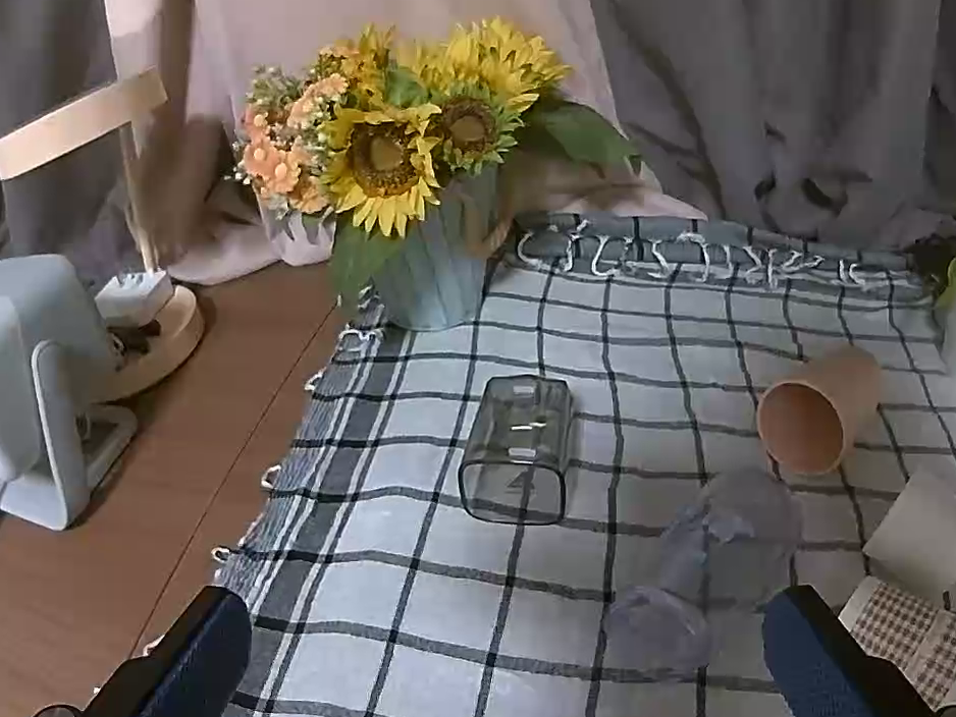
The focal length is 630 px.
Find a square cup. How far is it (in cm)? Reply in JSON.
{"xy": [520, 461], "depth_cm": 37.1}
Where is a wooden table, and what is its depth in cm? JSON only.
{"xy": [107, 578], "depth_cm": 38.1}
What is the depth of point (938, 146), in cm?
51.4
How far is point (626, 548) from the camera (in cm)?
38.5
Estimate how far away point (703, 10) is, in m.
0.443
